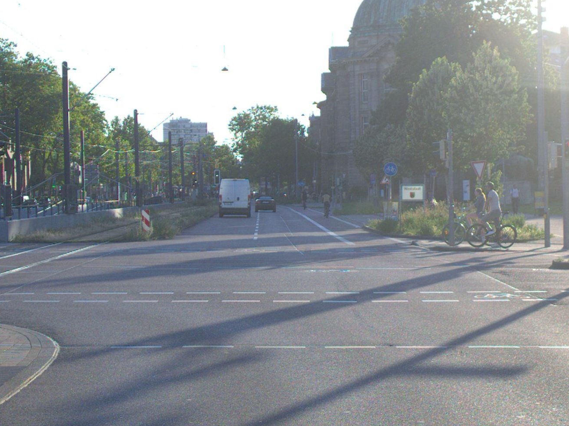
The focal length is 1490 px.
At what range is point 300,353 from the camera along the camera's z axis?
14.4m

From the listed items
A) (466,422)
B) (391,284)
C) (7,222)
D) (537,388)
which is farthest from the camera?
(7,222)

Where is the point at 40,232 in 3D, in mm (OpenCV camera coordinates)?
(-7992, 628, 48902)

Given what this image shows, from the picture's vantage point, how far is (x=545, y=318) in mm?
18266

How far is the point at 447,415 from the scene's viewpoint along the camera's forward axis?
10.4 m

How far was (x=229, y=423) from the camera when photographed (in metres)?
10.0

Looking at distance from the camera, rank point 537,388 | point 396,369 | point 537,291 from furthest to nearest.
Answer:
point 537,291
point 396,369
point 537,388

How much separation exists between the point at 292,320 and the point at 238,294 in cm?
463

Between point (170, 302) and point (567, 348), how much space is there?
7243mm

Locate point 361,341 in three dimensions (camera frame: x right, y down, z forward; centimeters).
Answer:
(81, 133, 1560)

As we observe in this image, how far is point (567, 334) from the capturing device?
1649 cm

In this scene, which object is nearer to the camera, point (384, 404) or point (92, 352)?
point (384, 404)

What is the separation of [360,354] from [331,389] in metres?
2.71

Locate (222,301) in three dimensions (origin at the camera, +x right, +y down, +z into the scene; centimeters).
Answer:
(-89, 125, 2133)

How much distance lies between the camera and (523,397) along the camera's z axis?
1133 centimetres

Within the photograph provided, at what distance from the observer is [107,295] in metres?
22.6

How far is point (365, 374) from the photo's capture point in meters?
12.8

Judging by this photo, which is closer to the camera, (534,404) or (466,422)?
(466,422)

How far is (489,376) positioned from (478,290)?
10.9 m

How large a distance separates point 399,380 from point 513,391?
1.09m

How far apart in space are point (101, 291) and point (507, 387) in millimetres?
12369

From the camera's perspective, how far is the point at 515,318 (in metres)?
18.3
